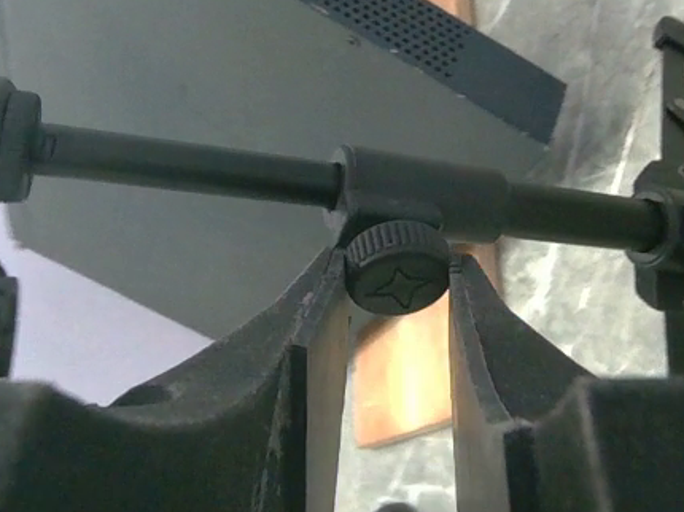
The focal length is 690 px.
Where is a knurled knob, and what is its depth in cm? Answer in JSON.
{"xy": [396, 264], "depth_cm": 13.7}
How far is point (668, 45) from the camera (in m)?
0.273
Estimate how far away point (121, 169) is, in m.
0.144
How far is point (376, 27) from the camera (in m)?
0.298
